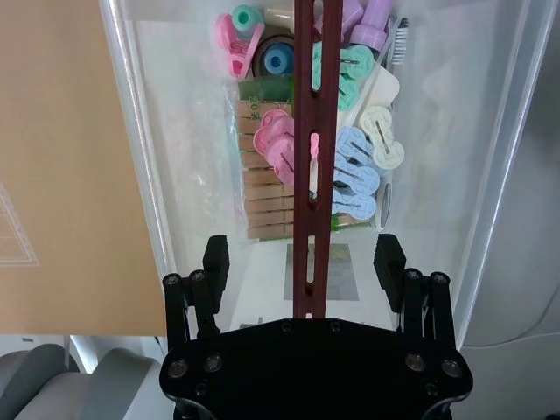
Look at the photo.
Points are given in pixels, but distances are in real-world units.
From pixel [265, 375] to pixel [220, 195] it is 24.7 centimetres.
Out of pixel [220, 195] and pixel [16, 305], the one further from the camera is pixel [16, 305].
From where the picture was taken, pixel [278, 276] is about 30.8 centimetres away.
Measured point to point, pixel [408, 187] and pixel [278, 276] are 15.1 centimetres apart.
